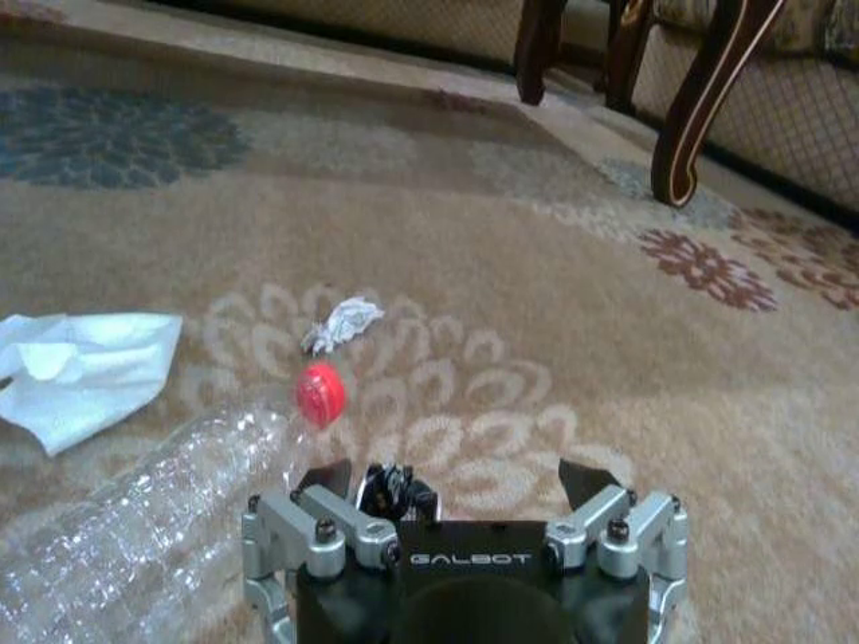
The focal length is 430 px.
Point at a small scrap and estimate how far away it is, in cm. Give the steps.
Position in the image: (341, 324)
Edges: (306, 352), (372, 302)
Apparent size = √((372 - 306)² + (352 - 302)²) = 83 px
Actual size ≈ 6.9 cm
Distance = focal length × actual size / apparent size = 430 × 6.9 / 83 = 35.7 cm
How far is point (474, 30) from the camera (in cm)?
172.8
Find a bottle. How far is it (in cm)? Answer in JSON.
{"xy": [148, 517], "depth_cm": 21.3}
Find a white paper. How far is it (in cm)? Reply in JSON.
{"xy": [81, 370], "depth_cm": 25.6}
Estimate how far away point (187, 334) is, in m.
0.352
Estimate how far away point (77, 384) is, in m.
0.260
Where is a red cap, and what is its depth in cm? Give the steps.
Position in the image: (320, 391)
Edges: (298, 404), (342, 382)
Apparent size = √((342 - 298)² + (404 - 382)²) = 49 px
Actual size ≈ 3.0 cm
Distance = focal length × actual size / apparent size = 430 × 3.0 / 49 = 26.3 cm
